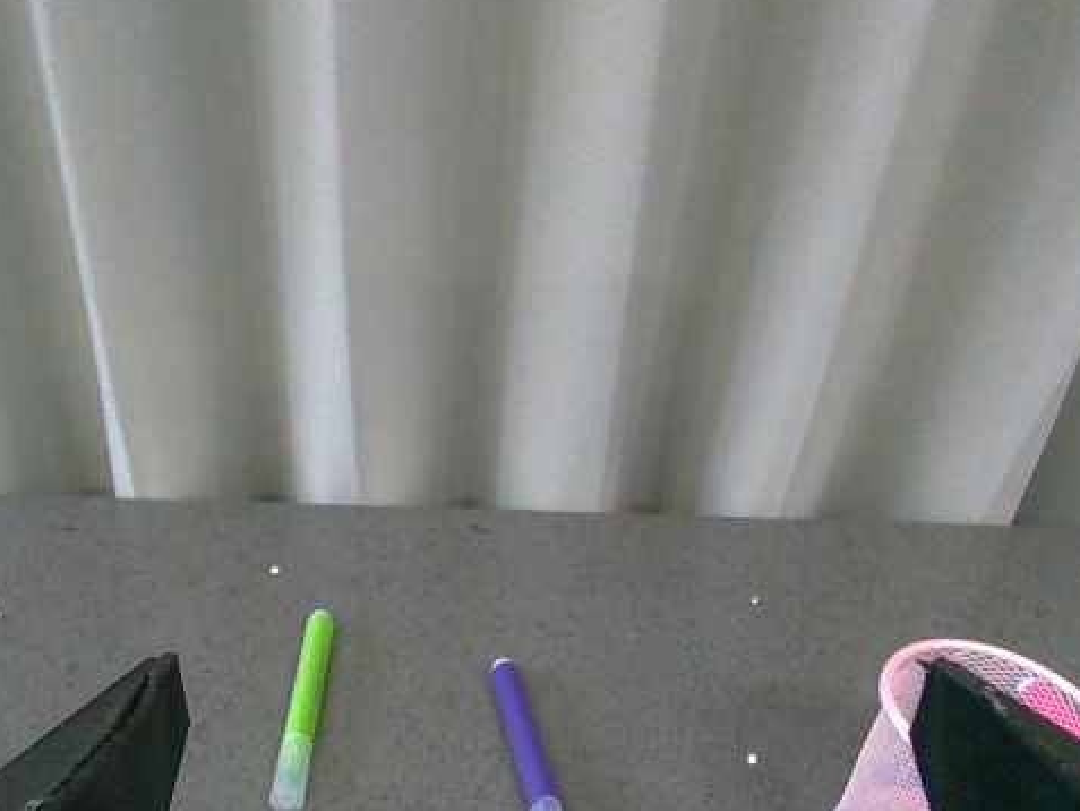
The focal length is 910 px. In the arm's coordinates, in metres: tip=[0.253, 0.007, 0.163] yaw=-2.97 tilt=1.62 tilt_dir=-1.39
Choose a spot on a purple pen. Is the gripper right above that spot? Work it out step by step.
Purple pen: at (535, 771)
Where the gripper would land: below the image
Gap right in the image ≈ 0.035 m
Gap up in the image ≈ 0.253 m
Image right, in the arm's axes = (cos(yaw), sin(yaw)) = (cos(-2.97), sin(-2.97)) = (-0.985, -0.171)
Image up, in the arm's axes = (-sin(yaw), cos(yaw)) = (0.171, -0.985)
Move = gap right · image right + gap up · image up = 0.035 · (-0.985, -0.171) + 0.253 · (0.171, -0.985) = (0.009, -0.255) m
Target = tip + move = (0.253, 0.007) + (0.009, -0.255) = (0.262, -0.248) m
Distance to move = √(0.009² + (-0.255)²) = 0.255 m
Lined up (within 0.02 m)? 0.255 ≥ 0.02, so no
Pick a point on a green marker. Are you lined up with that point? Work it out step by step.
Green marker: at (300, 710)
Where the gripper would land: below the image
Gap right in the image ≈ -0.085 m
Gap up in the image ≈ 0.288 m
Image right, in the arm's axes = (cos(yaw), sin(yaw)) = (cos(-2.97), sin(-2.97)) = (-0.985, -0.171)
Image up, in the arm's axes = (-sin(yaw), cos(yaw)) = (0.171, -0.985)
Move = gap right · image right + gap up · image up = -0.085 · (-0.985, -0.171) + 0.288 · (0.171, -0.985) = (0.133, -0.269) m
Target = tip + move = (0.253, 0.007) + (0.133, -0.269) = (0.386, -0.262) m
Distance to move = √(0.133² + (-0.269)²) = 0.300 m
Lined up (within 0.02 m)? 0.300 ≥ 0.02, so no
